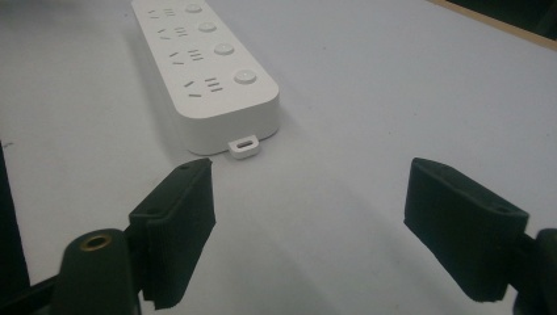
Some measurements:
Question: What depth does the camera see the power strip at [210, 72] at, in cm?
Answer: The power strip at [210, 72] sits about 19.7 centimetres away.

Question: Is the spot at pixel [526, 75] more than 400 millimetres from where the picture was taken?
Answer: no

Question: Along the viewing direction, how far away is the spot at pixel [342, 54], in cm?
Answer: Somewhere near 29.3 centimetres.

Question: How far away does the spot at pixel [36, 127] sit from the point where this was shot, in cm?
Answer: Around 19.3 centimetres.

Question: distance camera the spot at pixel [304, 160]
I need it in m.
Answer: The spot at pixel [304, 160] sits about 0.189 metres away.

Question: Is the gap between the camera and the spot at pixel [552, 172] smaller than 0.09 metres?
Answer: no

